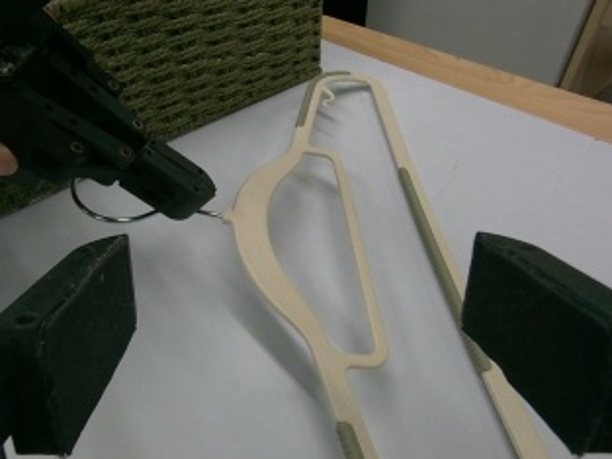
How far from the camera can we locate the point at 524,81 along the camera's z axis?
43.2 centimetres

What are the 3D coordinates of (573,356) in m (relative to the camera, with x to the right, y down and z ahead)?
(0.045, 0.022, 0.076)

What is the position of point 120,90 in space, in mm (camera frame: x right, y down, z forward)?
(-90, -67, 197)

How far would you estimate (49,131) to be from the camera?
0.15 metres

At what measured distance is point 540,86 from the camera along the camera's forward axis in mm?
423

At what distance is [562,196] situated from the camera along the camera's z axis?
0.28 metres

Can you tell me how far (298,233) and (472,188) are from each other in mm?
120

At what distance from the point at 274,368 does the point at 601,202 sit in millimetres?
225

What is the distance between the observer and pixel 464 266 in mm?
244

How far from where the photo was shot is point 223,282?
9.40 inches

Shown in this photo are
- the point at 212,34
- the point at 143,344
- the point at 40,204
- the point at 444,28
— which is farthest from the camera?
the point at 444,28

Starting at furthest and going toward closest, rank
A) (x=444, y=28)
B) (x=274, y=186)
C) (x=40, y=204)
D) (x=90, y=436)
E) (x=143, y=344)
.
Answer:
(x=444, y=28), (x=40, y=204), (x=274, y=186), (x=143, y=344), (x=90, y=436)

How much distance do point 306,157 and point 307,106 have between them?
0.06 metres

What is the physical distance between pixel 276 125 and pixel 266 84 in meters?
0.05

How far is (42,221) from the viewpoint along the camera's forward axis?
0.28 metres

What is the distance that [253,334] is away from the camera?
0.21m

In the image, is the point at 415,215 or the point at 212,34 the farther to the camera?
the point at 212,34

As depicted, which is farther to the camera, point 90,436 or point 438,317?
point 438,317

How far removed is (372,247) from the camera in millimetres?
255

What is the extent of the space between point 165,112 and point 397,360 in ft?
0.81

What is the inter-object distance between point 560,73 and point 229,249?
4.503ft

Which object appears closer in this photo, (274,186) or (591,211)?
(274,186)

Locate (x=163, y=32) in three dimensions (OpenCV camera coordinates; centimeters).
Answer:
(-10.1, -14.0, 29.1)
